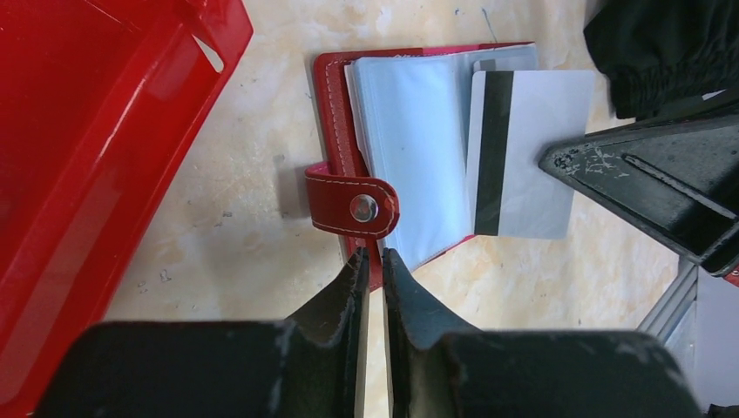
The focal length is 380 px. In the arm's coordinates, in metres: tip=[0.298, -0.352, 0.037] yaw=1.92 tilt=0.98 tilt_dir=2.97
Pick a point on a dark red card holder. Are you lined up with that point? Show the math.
Dark red card holder: pixel (340, 180)
Going straight down, the gripper lands at: (375, 257)
Gap right in the image ≈ -0.017 m
Gap up in the image ≈ 0.030 m
Image right, in the arm's axes = (cos(yaw), sin(yaw)) = (cos(1.92), sin(1.92)) = (-0.342, 0.940)
Image up, in the arm's axes = (-sin(yaw), cos(yaw)) = (-0.940, -0.342)
Move = gap right × image right + gap up × image up = -0.017 × (-0.342, 0.940) + 0.030 × (-0.940, -0.342) = (-0.022, -0.026) m
New position = tip + move = (0.298, -0.352) + (-0.022, -0.026) = (0.276, -0.378) m
Distance to move = √((-0.022)² + (-0.026)²) = 0.034 m
Lined up (within 0.02 m)? 0.034 ≥ 0.02, so no
